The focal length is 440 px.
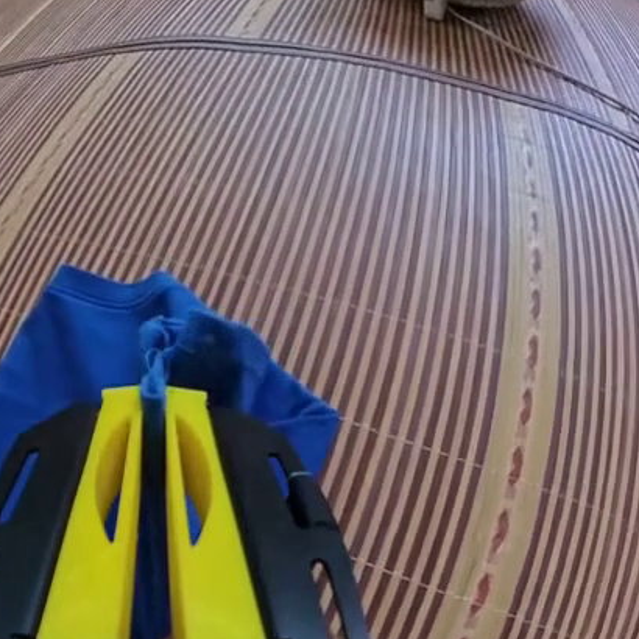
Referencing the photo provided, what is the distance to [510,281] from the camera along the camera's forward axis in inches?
14.71

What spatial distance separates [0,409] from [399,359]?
1.028 feet

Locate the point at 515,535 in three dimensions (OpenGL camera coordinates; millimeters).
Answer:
(147, -137, -280)

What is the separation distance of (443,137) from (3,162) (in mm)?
500

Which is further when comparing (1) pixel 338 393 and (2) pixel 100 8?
(2) pixel 100 8

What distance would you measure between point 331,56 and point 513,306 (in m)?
0.369

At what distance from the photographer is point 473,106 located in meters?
0.487

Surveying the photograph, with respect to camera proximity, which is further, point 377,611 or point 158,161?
point 158,161

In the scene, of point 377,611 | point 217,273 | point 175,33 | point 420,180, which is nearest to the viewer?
point 377,611

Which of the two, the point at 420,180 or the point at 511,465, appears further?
the point at 420,180

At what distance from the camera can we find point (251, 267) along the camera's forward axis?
1.202ft

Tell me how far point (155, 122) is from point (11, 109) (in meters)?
0.253

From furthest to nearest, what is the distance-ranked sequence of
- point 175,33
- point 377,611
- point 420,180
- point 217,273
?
1. point 175,33
2. point 420,180
3. point 217,273
4. point 377,611

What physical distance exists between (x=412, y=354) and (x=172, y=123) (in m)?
0.343

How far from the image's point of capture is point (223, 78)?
1.599ft

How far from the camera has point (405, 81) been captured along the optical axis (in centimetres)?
50.2

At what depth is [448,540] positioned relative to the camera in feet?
0.914

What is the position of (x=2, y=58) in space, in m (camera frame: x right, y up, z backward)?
(-0.505, 0.509, -0.578)

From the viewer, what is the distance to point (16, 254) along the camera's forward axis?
36.0 centimetres

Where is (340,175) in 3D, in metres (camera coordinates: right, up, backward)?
(0.025, 0.135, -0.418)

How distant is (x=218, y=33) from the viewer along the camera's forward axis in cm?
54.3

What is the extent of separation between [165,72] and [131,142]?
0.450 ft

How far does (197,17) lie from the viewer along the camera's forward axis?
1.869 ft
